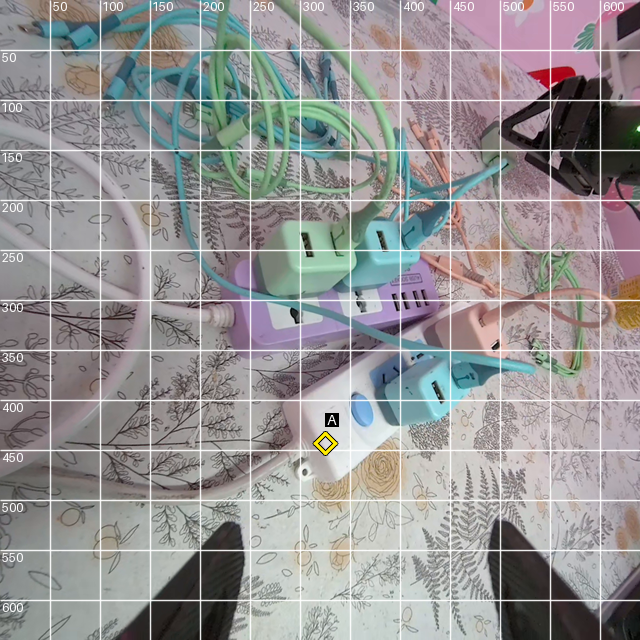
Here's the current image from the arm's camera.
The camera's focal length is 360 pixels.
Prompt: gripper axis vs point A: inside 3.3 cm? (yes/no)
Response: No

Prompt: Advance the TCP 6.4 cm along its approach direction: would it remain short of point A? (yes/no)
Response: Yes

